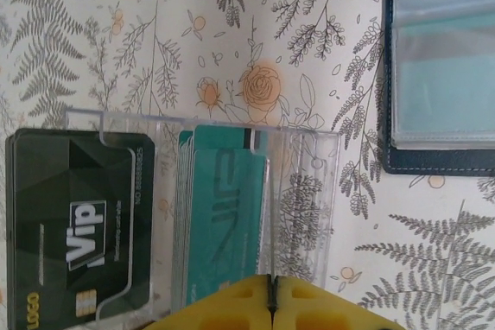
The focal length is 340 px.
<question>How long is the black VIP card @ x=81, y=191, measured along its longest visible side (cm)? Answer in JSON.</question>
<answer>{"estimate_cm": 8.6}</answer>
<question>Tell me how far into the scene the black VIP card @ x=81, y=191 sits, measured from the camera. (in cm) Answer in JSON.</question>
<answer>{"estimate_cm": 14.3}</answer>
